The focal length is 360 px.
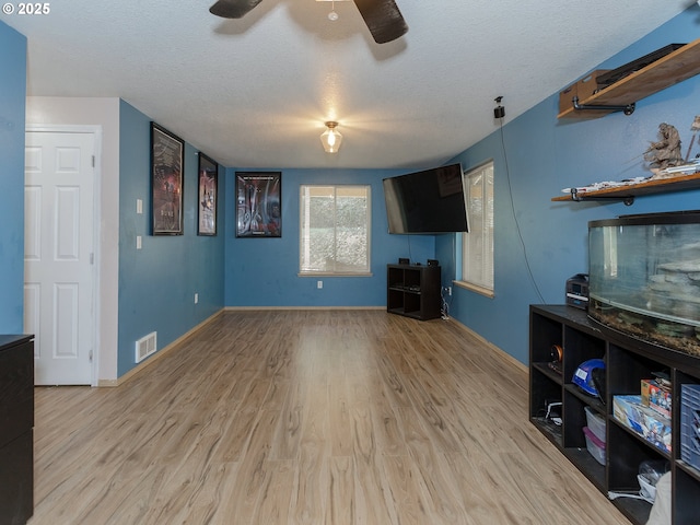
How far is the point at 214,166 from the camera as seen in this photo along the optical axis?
5.36 m

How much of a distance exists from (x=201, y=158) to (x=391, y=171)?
3.02 m

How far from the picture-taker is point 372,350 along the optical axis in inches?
153

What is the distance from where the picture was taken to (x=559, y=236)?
107 inches

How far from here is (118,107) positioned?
292 cm

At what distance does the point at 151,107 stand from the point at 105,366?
2245 mm

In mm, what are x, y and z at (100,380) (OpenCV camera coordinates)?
(-2054, 966, 2934)

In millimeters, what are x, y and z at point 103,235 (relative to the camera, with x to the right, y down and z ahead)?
(-2020, -219, 2924)

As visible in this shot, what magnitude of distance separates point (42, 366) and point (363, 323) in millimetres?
3536

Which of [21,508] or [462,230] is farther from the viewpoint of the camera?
[462,230]

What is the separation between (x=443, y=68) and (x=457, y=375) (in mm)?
2444

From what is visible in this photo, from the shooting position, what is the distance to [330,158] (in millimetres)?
5207

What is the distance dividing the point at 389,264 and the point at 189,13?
4.65m

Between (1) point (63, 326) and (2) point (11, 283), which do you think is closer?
(2) point (11, 283)

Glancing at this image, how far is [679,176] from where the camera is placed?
1.42 m

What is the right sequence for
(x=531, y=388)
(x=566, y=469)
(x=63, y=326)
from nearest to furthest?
(x=566, y=469) → (x=531, y=388) → (x=63, y=326)

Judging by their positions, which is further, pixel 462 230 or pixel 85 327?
pixel 462 230

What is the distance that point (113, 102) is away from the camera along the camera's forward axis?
2.92 meters

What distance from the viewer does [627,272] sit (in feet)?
5.27

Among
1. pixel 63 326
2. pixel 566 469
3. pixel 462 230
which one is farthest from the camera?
pixel 462 230

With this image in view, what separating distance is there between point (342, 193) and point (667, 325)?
203 inches

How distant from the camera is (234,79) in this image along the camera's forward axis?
2.56 meters

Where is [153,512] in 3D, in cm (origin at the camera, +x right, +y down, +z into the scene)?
(-85, 109, 155)
